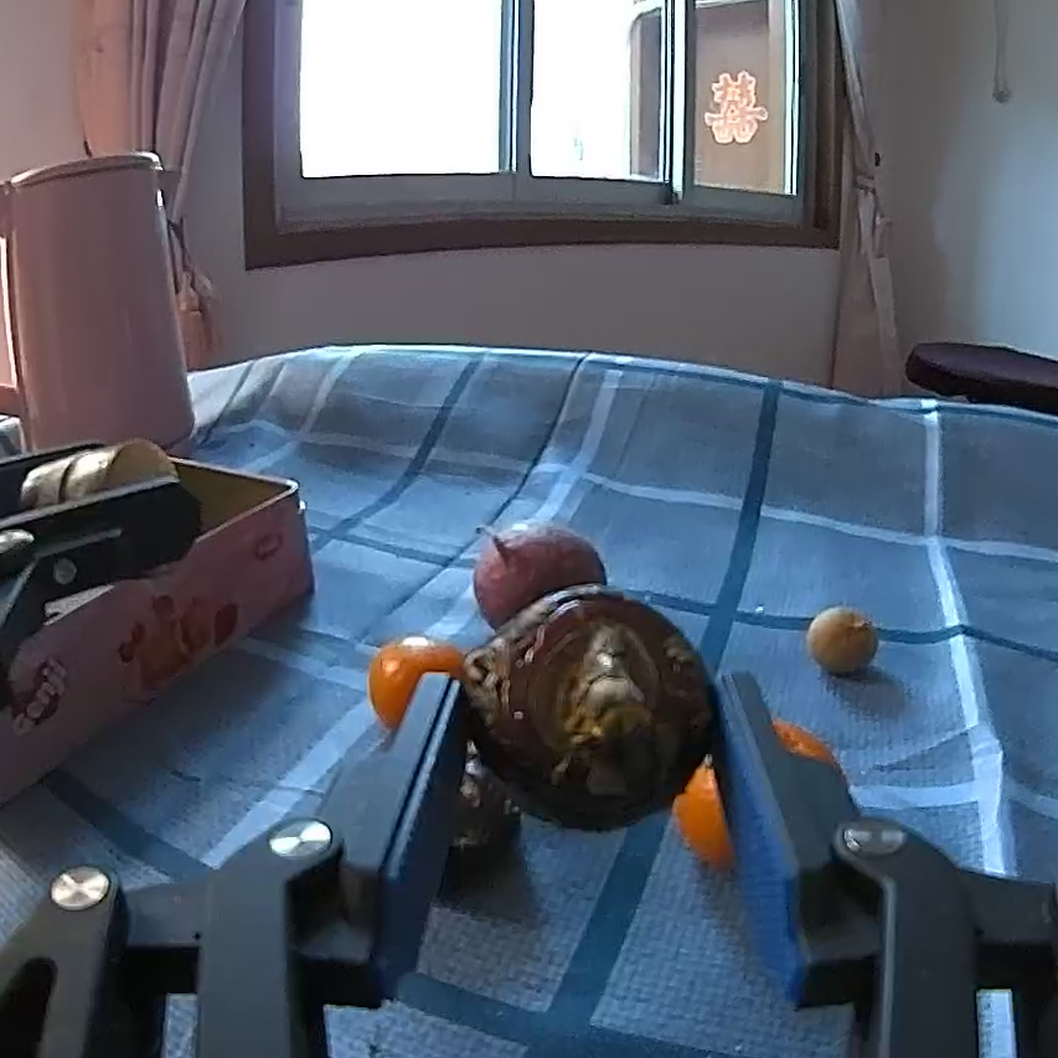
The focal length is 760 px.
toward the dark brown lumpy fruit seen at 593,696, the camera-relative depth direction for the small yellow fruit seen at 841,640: closer
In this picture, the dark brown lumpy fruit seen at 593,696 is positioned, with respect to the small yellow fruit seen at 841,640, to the left.
